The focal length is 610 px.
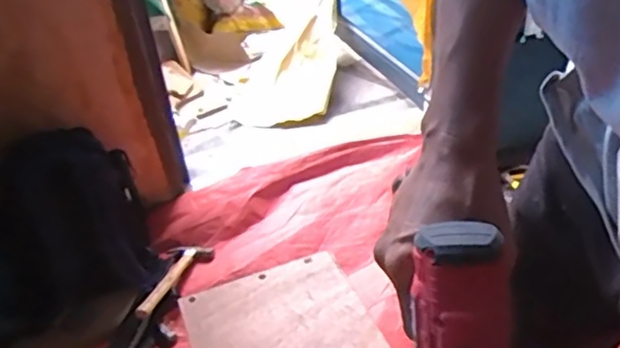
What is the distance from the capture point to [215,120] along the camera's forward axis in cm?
242.9

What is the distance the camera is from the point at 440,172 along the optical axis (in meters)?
0.390

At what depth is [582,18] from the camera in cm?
30.7

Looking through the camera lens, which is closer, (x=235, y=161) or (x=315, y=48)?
(x=235, y=161)

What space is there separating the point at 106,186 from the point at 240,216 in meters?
0.373

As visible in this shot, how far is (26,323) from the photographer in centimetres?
151.5

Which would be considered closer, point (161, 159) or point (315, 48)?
point (161, 159)

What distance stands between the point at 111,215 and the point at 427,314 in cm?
145.6

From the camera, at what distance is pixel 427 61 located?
214.4 centimetres

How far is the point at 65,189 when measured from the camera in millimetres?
1513

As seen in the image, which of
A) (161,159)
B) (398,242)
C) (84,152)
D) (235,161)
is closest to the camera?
(398,242)

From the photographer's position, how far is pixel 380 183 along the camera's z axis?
1799 millimetres

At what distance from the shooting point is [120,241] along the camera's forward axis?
5.636ft

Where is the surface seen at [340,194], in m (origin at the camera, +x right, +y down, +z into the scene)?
(0.088, 0.060, 1.765)

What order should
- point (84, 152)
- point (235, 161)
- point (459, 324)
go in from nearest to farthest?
point (459, 324), point (84, 152), point (235, 161)

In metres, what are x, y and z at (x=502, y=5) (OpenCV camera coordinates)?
(0.123, -0.107, 0.388)

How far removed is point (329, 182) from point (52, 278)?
801 millimetres

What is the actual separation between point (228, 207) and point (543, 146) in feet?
4.070

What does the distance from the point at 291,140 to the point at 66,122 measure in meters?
0.881

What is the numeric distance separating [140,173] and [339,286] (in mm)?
1142

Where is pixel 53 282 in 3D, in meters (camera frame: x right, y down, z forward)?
(-0.669, 0.282, 1.589)

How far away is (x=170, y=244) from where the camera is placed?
170.5cm

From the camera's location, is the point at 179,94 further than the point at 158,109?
Yes
